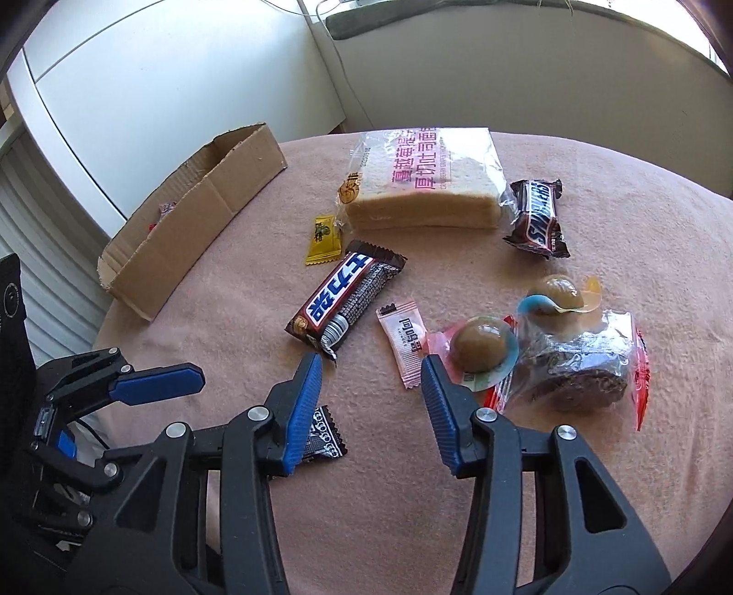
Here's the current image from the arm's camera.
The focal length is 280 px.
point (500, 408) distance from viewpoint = 10.0 cm
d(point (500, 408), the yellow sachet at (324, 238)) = 15.9 cm
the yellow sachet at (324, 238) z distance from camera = 20.2 cm
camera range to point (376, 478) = 10.7 cm
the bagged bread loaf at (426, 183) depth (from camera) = 16.5 cm
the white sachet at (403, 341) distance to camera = 14.1 cm
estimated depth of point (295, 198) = 26.1 cm
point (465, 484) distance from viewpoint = 9.4 cm
